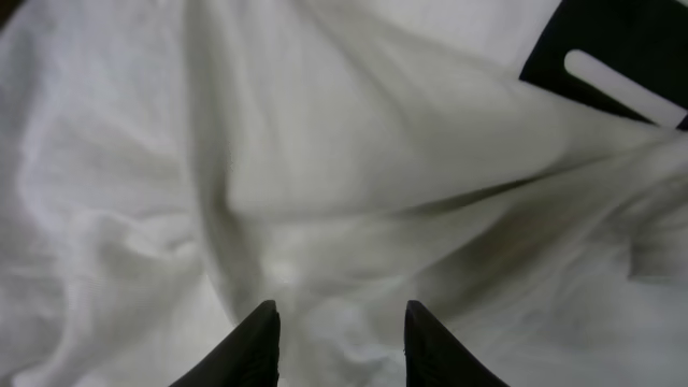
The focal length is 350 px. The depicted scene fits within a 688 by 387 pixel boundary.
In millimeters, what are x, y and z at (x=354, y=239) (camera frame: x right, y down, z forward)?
(3, 16, 125)

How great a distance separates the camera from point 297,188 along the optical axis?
4.70 inches

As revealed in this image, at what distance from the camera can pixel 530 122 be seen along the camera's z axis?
11.4 cm

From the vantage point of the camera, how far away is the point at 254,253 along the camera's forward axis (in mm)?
127

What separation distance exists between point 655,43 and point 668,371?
115 mm

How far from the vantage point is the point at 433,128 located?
4.60 inches

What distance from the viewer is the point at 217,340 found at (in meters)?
0.134

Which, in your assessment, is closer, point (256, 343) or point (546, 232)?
point (256, 343)

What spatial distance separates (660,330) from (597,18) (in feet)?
0.374

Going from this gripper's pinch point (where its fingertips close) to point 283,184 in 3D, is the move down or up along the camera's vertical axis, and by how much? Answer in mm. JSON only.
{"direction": "up", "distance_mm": 37}

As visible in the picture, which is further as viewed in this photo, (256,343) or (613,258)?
(613,258)

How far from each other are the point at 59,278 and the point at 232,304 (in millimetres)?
60

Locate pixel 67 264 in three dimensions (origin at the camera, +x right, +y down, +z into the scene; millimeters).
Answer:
(-96, 24, 120)

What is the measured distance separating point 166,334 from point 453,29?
0.150 m

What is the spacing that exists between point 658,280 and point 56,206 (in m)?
0.214

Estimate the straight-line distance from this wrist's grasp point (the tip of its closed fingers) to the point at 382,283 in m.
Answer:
0.034

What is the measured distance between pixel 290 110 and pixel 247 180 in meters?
0.027

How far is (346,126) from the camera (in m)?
0.115

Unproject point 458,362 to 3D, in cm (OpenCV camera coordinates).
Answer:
(2.0, 3.0, 6.2)

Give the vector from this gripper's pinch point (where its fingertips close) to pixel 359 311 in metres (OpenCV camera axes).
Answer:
(0.006, 0.009, 0.032)

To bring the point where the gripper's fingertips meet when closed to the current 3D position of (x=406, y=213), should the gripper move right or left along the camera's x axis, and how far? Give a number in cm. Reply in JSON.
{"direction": "right", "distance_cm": 2.3}

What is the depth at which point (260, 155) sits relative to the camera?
116mm

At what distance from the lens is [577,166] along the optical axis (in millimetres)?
117

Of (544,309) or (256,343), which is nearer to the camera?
(256,343)

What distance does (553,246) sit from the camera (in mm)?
122
